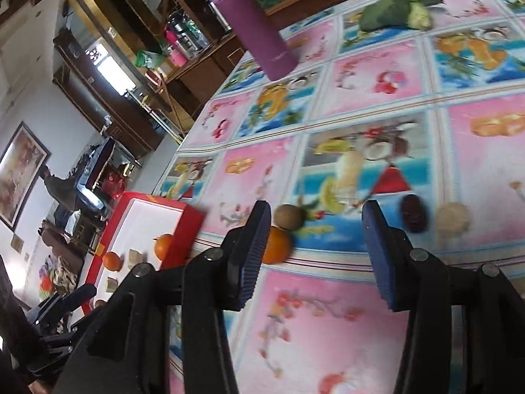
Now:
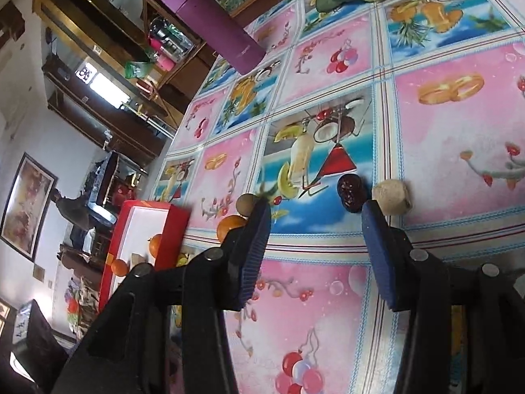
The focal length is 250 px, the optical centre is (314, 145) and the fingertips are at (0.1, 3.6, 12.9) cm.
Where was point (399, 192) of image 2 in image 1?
[460, 215]
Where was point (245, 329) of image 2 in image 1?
[273, 349]
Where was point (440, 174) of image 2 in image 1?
[494, 201]
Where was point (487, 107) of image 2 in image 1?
out of view
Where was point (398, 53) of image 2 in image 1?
[448, 84]
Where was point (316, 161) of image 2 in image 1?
[366, 178]
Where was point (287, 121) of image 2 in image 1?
[330, 134]
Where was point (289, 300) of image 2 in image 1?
[333, 320]
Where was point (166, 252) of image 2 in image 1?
[174, 255]
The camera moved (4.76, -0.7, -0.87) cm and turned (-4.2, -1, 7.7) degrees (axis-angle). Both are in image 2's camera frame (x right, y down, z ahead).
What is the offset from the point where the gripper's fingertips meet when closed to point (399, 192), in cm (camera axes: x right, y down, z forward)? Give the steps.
Same point in image 1: (460, 215)
Lens distortion: too large to triangulate
Depth ~ 13.9 cm
Right of the camera ~ 5.0 cm
Down from the camera ~ 2.8 cm
Offset = (right, down, depth) - fingertips = (5.0, 2.8, 13.9) - (0.1, 3.6, 12.9) = (4.9, -0.8, 1.0) cm
Would closing now pinch that exact spot? maybe
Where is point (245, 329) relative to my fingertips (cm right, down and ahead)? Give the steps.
Same point in image 1: (273, 349)
Lens distortion: too large to triangulate
Depth ~ 15.5 cm
Right of the camera ~ -5.5 cm
Down from the camera ~ 14.8 cm
Offset = (right, down, depth) - fingertips = (-5.5, 14.8, 15.5) - (0.1, 3.6, 12.9) = (-5.6, 11.2, 2.6) cm
Would closing now pinch that exact spot? no
